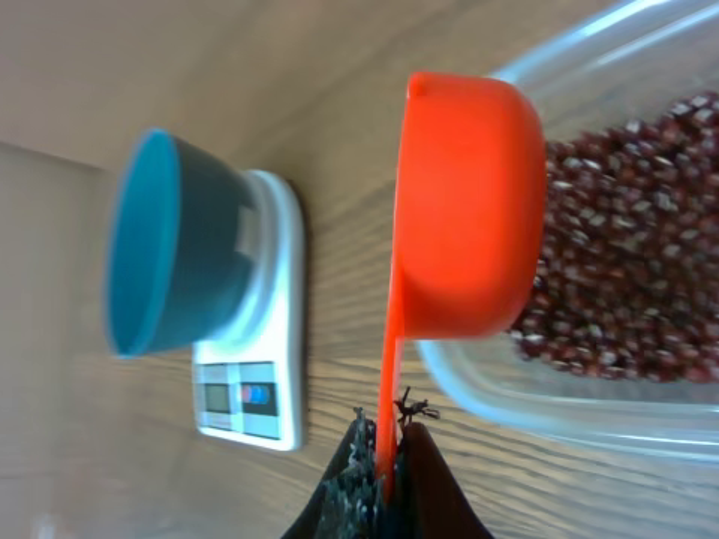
Pixel (366,135) vs pixel (60,271), which is nearer the lens? Looks like pixel (366,135).
how far pixel (366,135) from pixel (41,160) Somewhere around 90.2 cm.
Of pixel (107,105) and pixel (412,199), which sits deeper in the scene? Pixel (107,105) is deeper.
Tell me how far into the scene pixel (41,160) sits, measured from the camera. The camera is 98.8 cm from pixel (41,160).
From pixel (107,105), how far is pixel (686,473)? It comes to 86.7 cm.
Quick one: depth of pixel (686,473)? About 16.2 cm from the camera.
Need depth of pixel (668,253) from the camera. Roughly 14.8 cm from the viewpoint.
Find the distance between pixel (412,199) and pixel (60,271). About 111.4 cm, straight-line.
